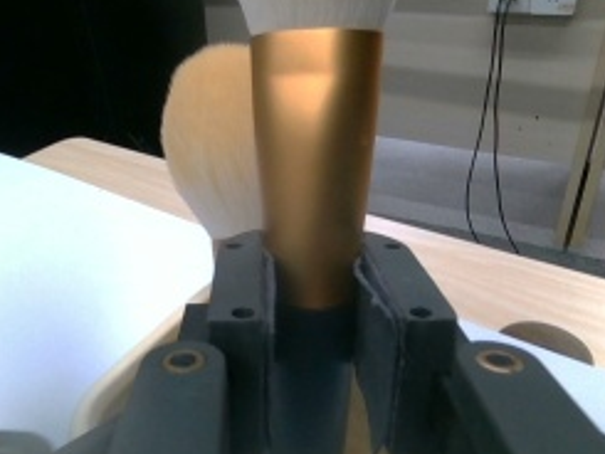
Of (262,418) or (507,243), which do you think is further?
(507,243)

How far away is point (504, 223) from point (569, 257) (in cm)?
17.8

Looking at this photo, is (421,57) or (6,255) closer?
(6,255)

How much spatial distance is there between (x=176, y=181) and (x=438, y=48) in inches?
51.68

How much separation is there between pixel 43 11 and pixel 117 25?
0.549 feet

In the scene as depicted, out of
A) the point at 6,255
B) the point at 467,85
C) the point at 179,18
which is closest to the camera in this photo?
the point at 6,255

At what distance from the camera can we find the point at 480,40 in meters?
1.27

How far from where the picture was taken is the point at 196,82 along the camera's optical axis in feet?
0.42

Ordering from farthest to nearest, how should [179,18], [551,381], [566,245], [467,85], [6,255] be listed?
[566,245] → [467,85] → [179,18] → [6,255] → [551,381]

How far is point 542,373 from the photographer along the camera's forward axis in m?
0.07

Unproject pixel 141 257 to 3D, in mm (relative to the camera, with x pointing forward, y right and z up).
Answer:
(367, -112, -22)

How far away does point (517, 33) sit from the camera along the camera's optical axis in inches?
48.31

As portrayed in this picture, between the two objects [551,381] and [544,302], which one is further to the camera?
[544,302]

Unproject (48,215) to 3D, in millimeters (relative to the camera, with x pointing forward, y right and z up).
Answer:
(423, -208, 9)

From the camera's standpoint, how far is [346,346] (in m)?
0.10

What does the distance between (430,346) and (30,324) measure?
303 millimetres

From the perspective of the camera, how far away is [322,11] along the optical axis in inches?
3.13

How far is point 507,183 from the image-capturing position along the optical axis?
1437 millimetres

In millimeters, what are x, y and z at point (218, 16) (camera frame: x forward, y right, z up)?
(1497, -236, 588)

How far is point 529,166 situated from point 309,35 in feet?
4.67

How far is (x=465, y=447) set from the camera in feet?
0.22

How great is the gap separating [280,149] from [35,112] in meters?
1.19

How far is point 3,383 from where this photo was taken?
27.4cm
